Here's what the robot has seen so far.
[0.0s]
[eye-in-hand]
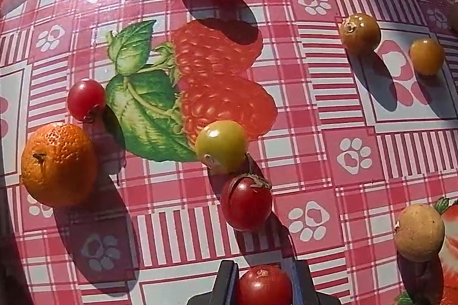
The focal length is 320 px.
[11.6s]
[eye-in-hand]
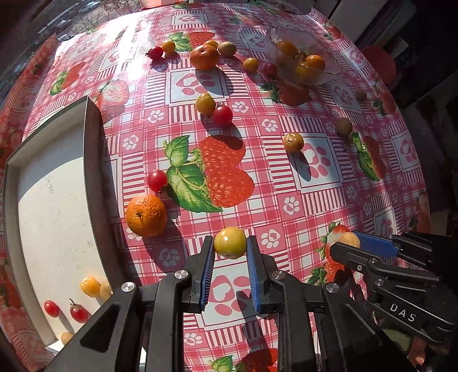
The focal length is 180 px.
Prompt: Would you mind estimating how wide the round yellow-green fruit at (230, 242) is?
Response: 2.1 centimeters.

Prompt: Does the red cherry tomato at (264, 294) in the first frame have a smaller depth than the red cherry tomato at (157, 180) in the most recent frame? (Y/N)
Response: Y.

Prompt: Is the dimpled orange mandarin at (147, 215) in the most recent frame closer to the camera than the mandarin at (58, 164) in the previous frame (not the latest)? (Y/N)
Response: N.

